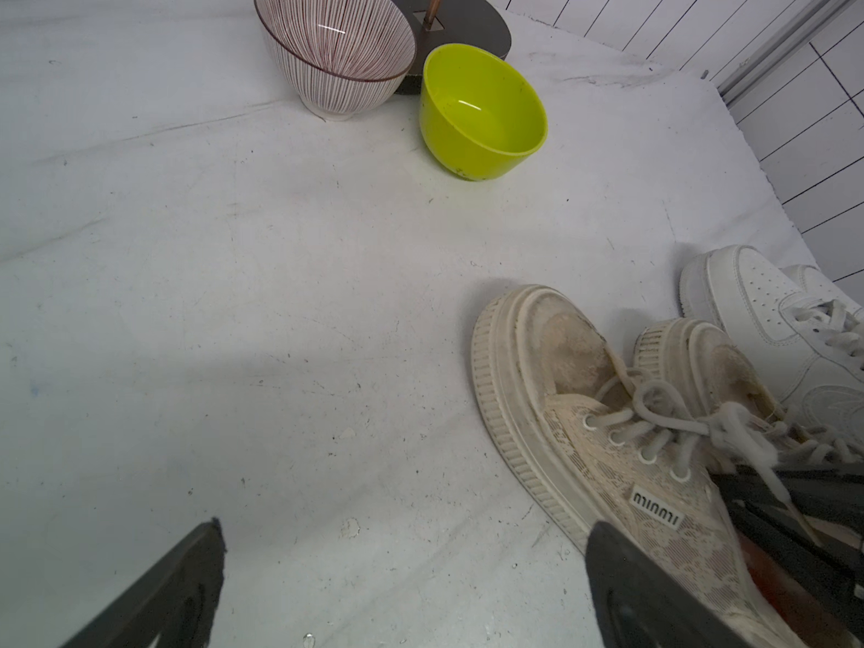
**I need the approach-axis distance from the fingertips to the shoe at (791, 329). A rough figure will do.**
approximately 0.21 meters

**left or right for the shoe at (791, 329)**
right

**How far across, left or right, is the thin-striped ceramic bowl at (342, 46) from the jaws? A rough figure will do.**
left: 0.04 meters

**Approach-axis distance from fingertips to the glossy lime-green plastic bowl at (484, 126), please. A rough figure will do.**
approximately 0.33 meters

